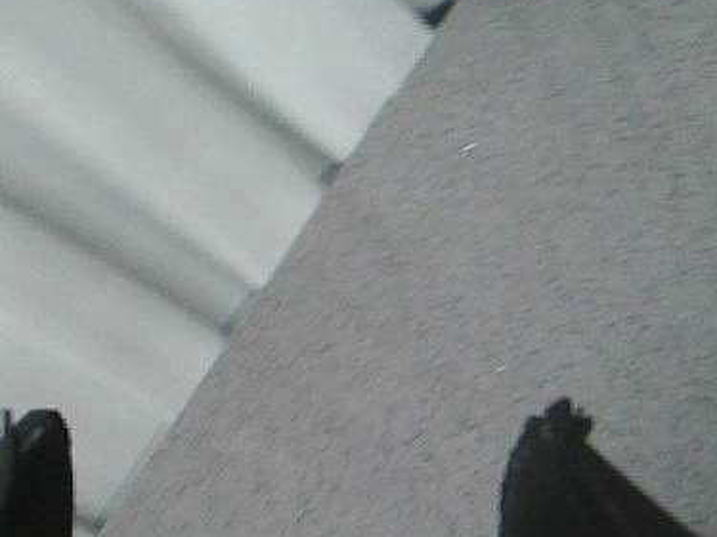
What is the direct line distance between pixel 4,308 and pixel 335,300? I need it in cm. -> roughly 21.3cm
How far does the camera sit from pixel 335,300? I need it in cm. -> roughly 62.7cm
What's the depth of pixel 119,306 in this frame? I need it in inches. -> roughly 23.0in
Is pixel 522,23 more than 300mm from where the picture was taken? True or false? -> true
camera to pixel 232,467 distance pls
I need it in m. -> roughly 0.600m
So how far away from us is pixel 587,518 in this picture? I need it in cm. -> roughly 9.2cm
